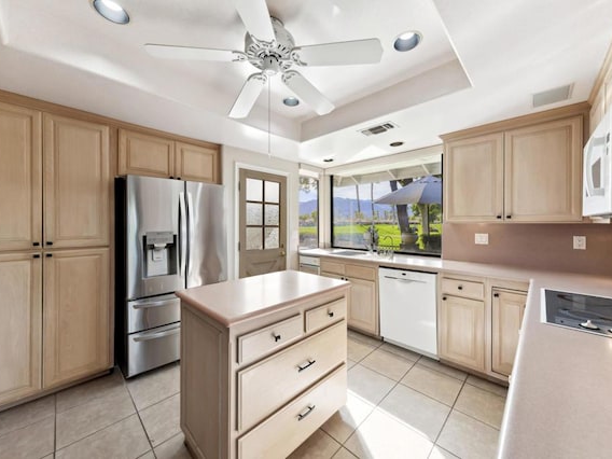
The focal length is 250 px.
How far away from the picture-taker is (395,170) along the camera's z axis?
368 centimetres

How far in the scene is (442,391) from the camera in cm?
209

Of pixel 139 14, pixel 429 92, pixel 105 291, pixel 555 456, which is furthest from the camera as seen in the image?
pixel 105 291

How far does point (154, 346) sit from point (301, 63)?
2641mm

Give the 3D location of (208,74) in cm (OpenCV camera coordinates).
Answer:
(-80, -127, 209)

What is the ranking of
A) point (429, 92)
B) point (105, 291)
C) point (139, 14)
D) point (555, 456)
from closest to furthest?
point (555, 456) < point (139, 14) < point (429, 92) < point (105, 291)

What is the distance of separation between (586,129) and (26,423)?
4735mm

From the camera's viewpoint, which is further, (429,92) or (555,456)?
(429,92)

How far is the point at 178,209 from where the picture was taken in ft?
8.26

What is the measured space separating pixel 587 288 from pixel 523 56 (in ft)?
5.11

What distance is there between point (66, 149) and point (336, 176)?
3427 millimetres

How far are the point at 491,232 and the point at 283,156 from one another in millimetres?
2700

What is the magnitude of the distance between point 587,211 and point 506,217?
96 cm

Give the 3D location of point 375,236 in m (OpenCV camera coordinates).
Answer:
(1.03, 0.10, 3.71)

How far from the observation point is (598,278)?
197cm

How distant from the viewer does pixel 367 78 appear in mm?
2117

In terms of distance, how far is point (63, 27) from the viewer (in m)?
1.55

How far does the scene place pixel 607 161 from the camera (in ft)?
3.54

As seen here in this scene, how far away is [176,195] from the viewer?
2505 millimetres

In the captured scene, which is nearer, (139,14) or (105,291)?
(139,14)

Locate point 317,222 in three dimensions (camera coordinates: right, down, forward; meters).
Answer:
(0.20, -0.13, 4.47)

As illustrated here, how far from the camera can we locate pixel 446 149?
8.95ft

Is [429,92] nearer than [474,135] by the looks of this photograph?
Yes
